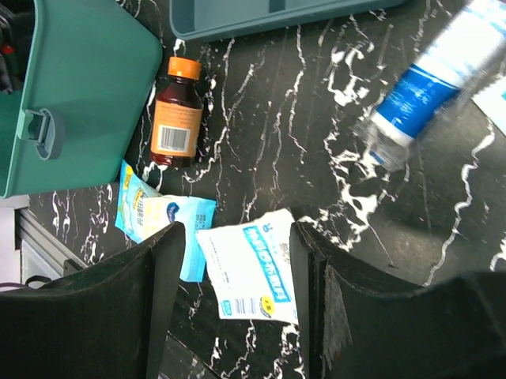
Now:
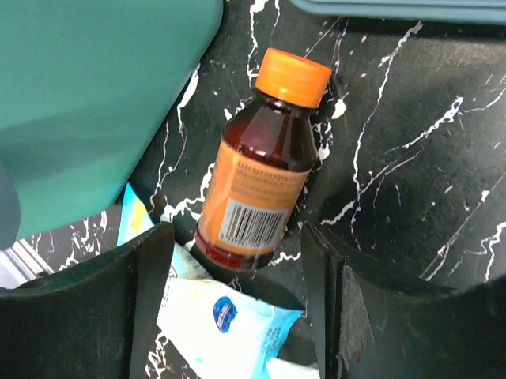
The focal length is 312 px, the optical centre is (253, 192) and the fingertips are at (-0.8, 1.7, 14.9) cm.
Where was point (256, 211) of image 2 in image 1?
[172, 129]
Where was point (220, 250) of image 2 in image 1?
[160, 155]
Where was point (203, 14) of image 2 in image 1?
[150, 53]
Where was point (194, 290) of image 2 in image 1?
[157, 204]
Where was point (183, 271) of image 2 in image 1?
[151, 194]
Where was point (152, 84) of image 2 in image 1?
[130, 88]
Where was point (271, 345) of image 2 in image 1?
[201, 228]
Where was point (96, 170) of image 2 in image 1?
[104, 142]
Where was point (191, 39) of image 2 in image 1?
[147, 65]
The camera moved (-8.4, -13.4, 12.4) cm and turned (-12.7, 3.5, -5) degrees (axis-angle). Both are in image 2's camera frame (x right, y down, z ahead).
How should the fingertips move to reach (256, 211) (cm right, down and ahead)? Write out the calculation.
Same point in image 1: (172, 129)
Lens distortion: small
Without the rotation = (172, 129) rotated by (12.7, -3.5, 5) degrees = (154, 42)
Shift in y = 42 − 211 = -169 px
Pixels from centre = 42 − 192 = -150 px
Depth = (focal length × move down − pixels from centre × move ahead) ÷ shift = (312 × (-13.4) − (-150) × 12.4) ÷ (-169) = (-4180.8 − (-1860)) ÷ (-169) = -2320.8 ÷ (-169) = 13.7 cm
Right of the camera = (x − centre x) × depth ÷ focal length = (256 − 253) × 13.7 ÷ 312 = 0.1 cm
Down from the camera = (y − centre y) × depth ÷ focal length = (211 − 192) × 13.7 ÷ 312 = 0.8 cm
Offset = (right, down, depth) − fingertips = (0.1, 0.8, 13.7) − (-0.8, 1.7, 14.9) = (0.9, -0.9, -1.2) cm
Would the fingertips close on that exact spot? maybe
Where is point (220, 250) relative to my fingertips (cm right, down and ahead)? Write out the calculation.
Same point in image 1: (160, 155)
Lens distortion: small
Without the rotation = (160, 155) rotated by (12.7, -3.5, 5) degrees = (140, 70)
Shift in y = 70 − 250 = -180 px
Pixels from centre = 70 − 192 = -122 px
Depth = (focal length × move down − pixels from centre × move ahead) ÷ shift = (312 × (-13.4) − (-122) × 12.4) ÷ (-180) = (-4180.8 − (-1512.8)) ÷ (-180) = -2668 ÷ (-180) = 14.8 cm
Right of the camera = (x − centre x) × depth ÷ focal length = (220 − 253) × 14.8 ÷ 312 = -1.6 cm
Down from the camera = (y − centre y) × depth ÷ focal length = (250 − 192) × 14.8 ÷ 312 = 2.8 cm
Offset = (right, down, depth) − fingertips = (-1.6, 2.8, 14.8) − (-0.8, 1.7, 14.9) = (-0.8, 1.1, -0.1) cm
Would the fingertips close on that exact spot? yes
